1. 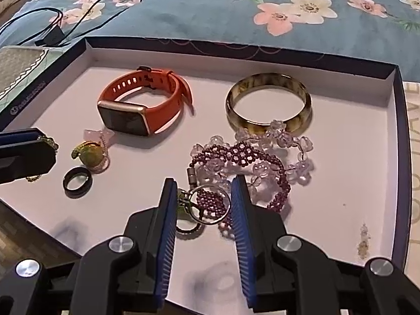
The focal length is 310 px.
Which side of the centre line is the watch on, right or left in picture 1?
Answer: Left.
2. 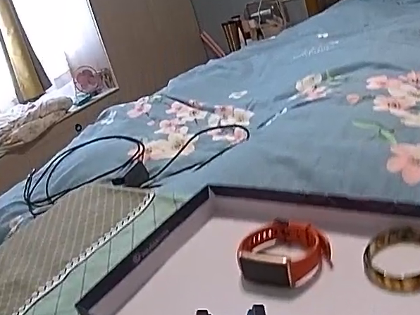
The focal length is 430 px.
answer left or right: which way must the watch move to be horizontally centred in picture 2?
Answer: Left.
